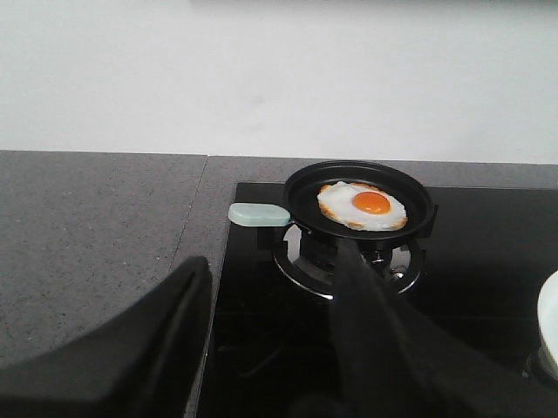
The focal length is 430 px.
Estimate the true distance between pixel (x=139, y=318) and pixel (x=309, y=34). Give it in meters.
approximately 0.630 m
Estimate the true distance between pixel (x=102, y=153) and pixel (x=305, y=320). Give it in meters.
approximately 0.505 m
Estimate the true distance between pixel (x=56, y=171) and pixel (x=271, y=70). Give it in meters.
approximately 0.382 m
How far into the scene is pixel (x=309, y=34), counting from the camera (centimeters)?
approximately 65.1 cm
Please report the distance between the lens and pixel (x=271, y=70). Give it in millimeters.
approximately 681 mm
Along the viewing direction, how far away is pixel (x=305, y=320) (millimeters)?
approximately 434 mm
